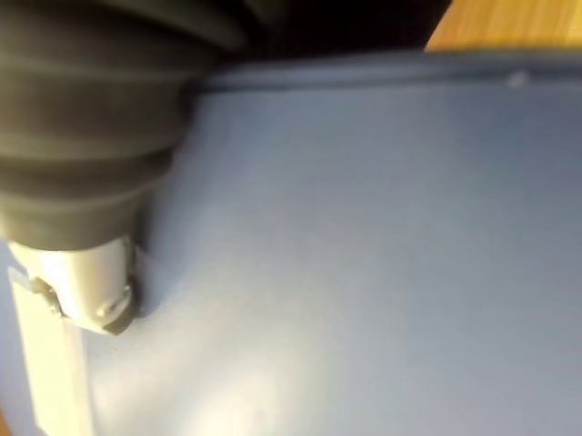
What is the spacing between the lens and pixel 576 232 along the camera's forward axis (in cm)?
9.6

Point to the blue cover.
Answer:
(382, 255)

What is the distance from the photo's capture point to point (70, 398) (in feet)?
0.617

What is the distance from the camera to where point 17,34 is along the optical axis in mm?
82
